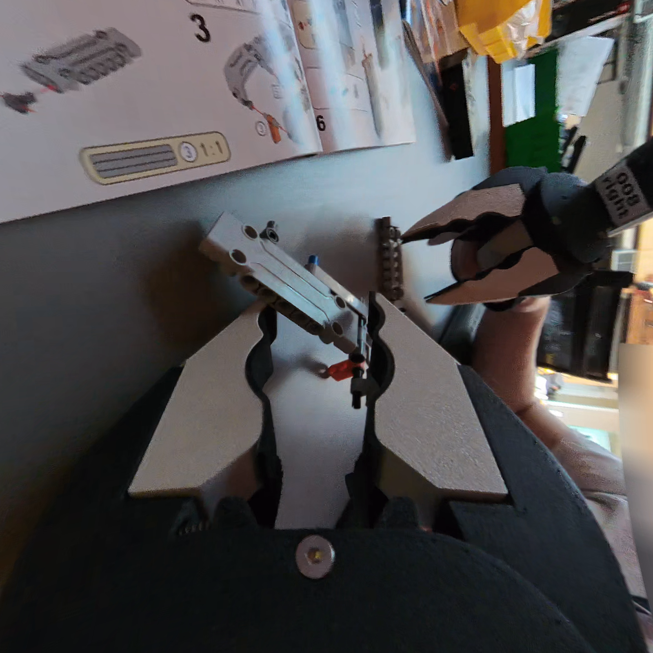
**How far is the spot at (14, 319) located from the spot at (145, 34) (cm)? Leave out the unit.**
8.9

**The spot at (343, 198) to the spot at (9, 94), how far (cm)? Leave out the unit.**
16.0

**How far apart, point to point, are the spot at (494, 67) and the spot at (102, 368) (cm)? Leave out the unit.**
92.9

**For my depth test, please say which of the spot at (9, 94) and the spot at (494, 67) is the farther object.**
spot at (494, 67)

